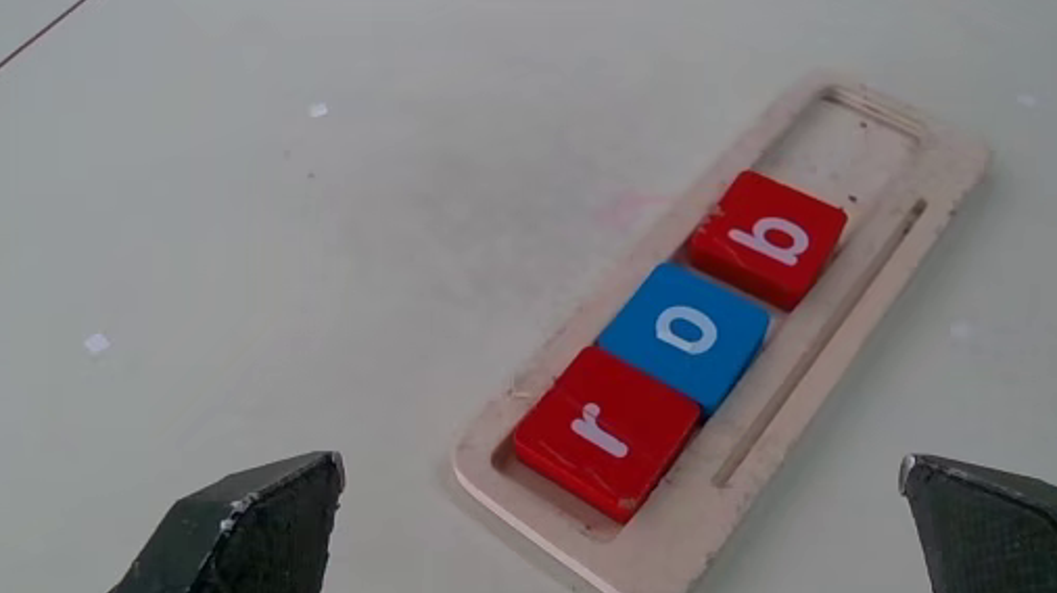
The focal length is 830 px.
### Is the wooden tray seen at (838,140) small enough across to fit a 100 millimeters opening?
yes

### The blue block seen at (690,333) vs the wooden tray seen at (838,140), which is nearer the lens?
blue block

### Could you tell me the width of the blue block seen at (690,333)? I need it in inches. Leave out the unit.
1.2

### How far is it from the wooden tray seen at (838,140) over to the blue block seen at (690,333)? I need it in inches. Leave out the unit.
3.4

